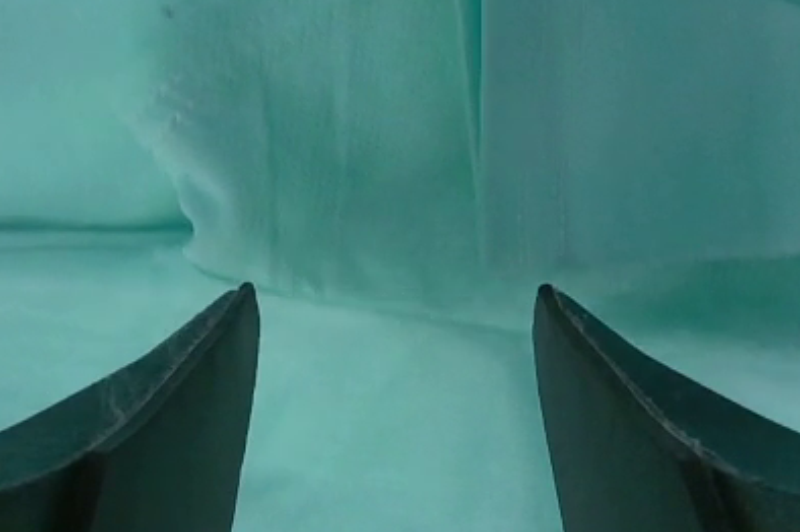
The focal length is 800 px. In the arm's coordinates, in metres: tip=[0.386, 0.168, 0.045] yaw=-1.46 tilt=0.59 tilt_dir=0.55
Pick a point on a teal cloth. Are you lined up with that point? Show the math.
Teal cloth: at (401, 17)
Spot straight below the gripper: (431, 252)
Error right in the picture ≈ -0.006 m
Error up in the picture ≈ 0.051 m
Picture right, in the arm's axes = (cos(yaw), sin(yaw)) = (cos(-1.46), sin(-1.46)) = (0.111, -0.994)
Picture up, in the arm's axes = (-sin(yaw), cos(yaw)) = (0.994, 0.111)
Move = error right × picture right + error up × picture up = -0.006 × (0.111, -0.994) + 0.051 × (0.994, 0.111) = (0.050, 0.012) m
Goal = tip + move = (0.386, 0.168) + (0.050, 0.012) = (0.436, 0.180) m
Length of the move = √(0.050² + 0.012²) = 0.051 m
Lined up (within 0.02 m)? 0.051 ≥ 0.02, so no
